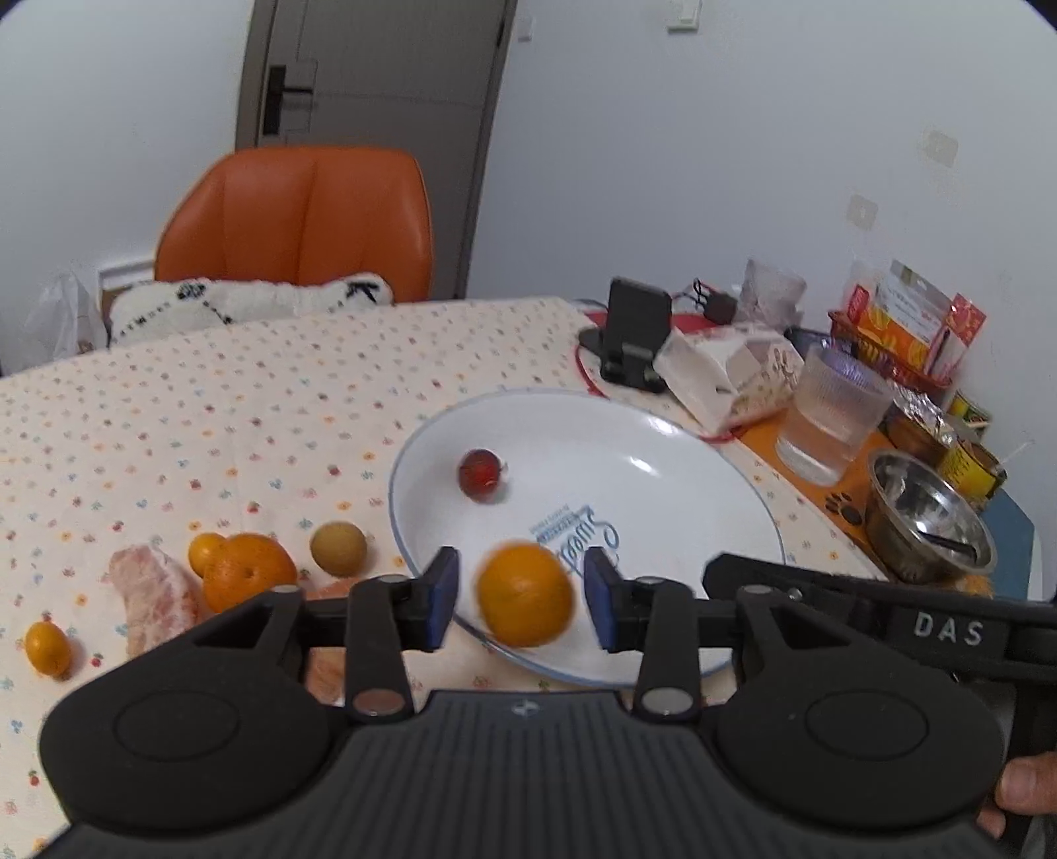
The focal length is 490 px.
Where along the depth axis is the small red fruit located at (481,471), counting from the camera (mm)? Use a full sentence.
The small red fruit located at (481,471) lies at roughly 259mm from the camera.

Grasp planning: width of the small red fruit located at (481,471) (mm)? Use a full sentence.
The span of the small red fruit located at (481,471) from edge to edge is 24mm.

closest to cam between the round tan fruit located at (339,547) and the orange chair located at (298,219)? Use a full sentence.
Out of the round tan fruit located at (339,547) and the orange chair located at (298,219), closest to the camera is the round tan fruit.

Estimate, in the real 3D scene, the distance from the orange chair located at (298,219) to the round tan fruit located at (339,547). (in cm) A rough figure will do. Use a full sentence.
The direct distance between the orange chair located at (298,219) and the round tan fruit located at (339,547) works out to 68cm.

